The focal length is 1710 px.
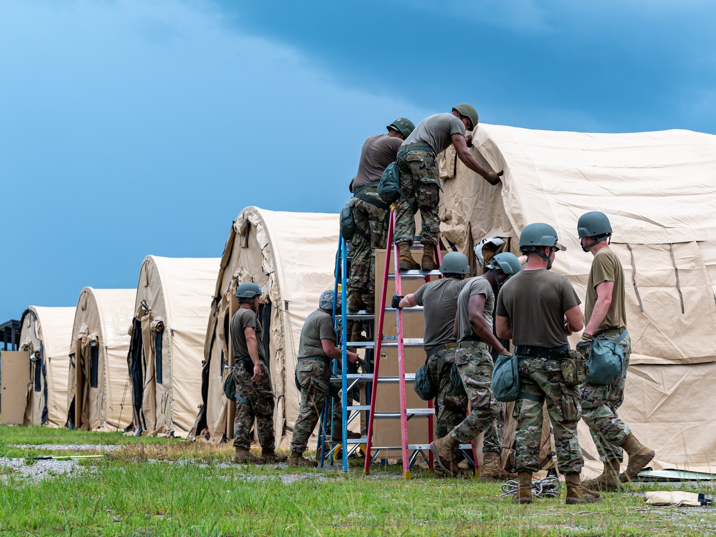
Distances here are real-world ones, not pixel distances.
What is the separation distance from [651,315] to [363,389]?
12.1 ft

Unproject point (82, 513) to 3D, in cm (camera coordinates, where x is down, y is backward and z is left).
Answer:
(140, -976, 157)

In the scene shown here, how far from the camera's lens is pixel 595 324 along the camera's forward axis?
38.5 feet

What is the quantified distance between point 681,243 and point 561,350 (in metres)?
6.30

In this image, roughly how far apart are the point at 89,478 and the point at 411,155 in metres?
4.22

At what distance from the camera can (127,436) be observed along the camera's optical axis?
34.4 metres

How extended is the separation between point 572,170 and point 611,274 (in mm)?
6263

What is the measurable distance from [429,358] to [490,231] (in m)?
3.35

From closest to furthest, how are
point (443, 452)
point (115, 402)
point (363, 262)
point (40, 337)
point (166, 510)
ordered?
point (166, 510) < point (443, 452) < point (363, 262) < point (115, 402) < point (40, 337)

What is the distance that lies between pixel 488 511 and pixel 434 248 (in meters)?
6.70

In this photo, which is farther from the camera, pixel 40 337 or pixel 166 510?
pixel 40 337

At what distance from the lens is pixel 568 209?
55.9 feet

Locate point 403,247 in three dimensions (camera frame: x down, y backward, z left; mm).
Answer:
(-192, -15767, -421)

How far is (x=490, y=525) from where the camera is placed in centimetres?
838

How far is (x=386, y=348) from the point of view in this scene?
17.2 m

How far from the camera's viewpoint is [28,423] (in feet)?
181

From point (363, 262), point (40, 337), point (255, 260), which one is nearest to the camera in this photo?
point (363, 262)

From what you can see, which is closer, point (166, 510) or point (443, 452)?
point (166, 510)

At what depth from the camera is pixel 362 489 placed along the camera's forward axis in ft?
40.1

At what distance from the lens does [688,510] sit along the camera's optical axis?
9.75 m

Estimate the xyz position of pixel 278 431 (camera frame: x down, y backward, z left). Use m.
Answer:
(2.40, -25.17, 1.17)

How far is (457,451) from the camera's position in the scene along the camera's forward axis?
50.2ft

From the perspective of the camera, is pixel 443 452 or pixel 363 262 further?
pixel 363 262
